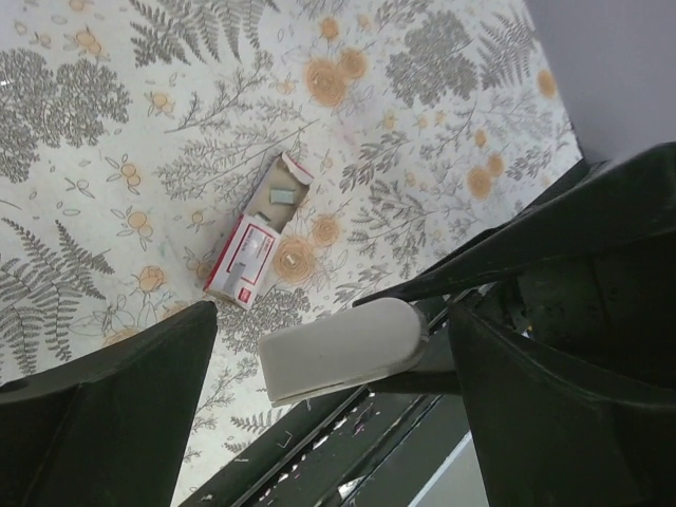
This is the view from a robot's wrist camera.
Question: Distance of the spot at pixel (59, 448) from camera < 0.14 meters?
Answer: yes

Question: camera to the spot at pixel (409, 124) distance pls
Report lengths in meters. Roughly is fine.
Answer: roughly 0.44 meters

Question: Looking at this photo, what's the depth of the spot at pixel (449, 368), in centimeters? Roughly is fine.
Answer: roughly 16 centimeters

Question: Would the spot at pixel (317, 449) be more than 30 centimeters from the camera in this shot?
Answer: yes

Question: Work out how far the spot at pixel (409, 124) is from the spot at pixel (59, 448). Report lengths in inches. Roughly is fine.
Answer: roughly 17 inches

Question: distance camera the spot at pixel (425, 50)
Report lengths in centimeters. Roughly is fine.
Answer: roughly 46 centimeters

